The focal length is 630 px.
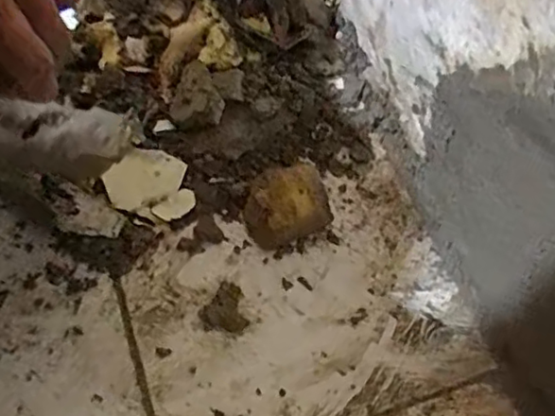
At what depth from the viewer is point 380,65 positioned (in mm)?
681

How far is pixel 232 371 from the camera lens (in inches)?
21.43

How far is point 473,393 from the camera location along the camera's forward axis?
54.7 centimetres

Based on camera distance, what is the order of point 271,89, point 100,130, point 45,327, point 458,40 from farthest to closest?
point 271,89
point 45,327
point 458,40
point 100,130

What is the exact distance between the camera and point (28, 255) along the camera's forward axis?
585 millimetres

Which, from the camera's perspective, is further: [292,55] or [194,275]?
[292,55]

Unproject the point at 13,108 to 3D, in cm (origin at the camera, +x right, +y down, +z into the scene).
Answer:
(-10.6, -4.0, 25.4)

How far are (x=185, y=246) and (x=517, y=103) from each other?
321mm

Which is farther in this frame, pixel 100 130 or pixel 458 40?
pixel 458 40

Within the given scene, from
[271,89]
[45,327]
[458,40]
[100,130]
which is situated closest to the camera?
[100,130]

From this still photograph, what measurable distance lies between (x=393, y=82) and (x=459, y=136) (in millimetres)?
145

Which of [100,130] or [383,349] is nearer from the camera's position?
[100,130]

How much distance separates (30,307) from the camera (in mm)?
559

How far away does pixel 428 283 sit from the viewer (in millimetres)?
595

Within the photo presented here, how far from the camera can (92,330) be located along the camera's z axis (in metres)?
0.552

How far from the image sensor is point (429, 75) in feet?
1.828

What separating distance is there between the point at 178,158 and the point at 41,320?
0.195 metres

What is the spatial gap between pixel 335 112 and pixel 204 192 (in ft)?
0.559

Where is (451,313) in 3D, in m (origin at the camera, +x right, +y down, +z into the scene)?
(0.162, 0.098, 0.582)

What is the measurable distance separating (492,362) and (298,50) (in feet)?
1.223

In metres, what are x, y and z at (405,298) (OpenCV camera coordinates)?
(0.119, 0.084, 0.584)

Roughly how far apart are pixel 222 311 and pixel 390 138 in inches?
10.28

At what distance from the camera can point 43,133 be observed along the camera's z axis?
0.258 meters
